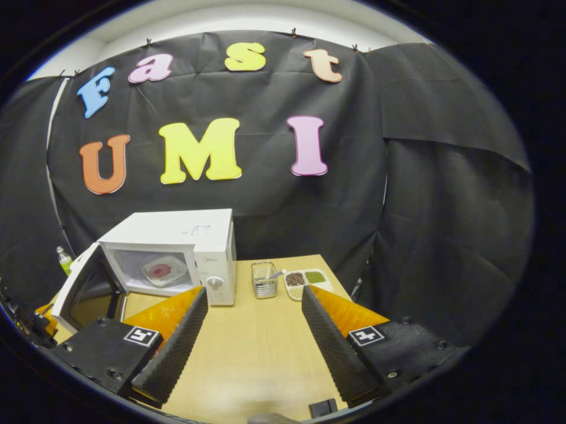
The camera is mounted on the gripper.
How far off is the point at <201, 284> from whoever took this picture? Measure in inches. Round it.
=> Around 17 in.
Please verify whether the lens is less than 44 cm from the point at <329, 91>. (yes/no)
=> No.
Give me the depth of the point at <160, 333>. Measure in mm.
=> Around 57 mm.
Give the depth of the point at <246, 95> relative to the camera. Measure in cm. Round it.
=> Around 72 cm.
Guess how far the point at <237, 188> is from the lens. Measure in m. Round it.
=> Around 0.83 m.
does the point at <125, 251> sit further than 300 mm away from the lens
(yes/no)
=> Yes.
